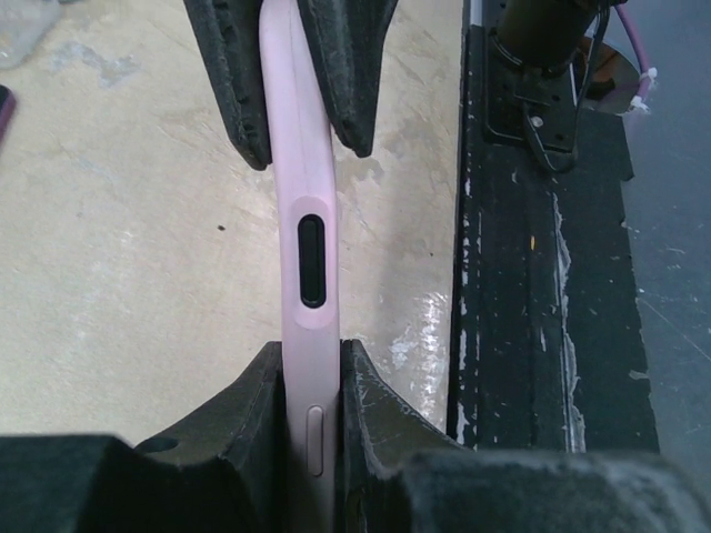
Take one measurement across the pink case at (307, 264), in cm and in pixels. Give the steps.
Real span ≈ 1.1 cm
Edge pixels: (282, 266), (336, 263)
Span in the image = √((336 − 282)² + (266 − 263)²) = 54 px
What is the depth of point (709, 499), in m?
0.244
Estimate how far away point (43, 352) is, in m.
0.238
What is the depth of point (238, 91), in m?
0.082
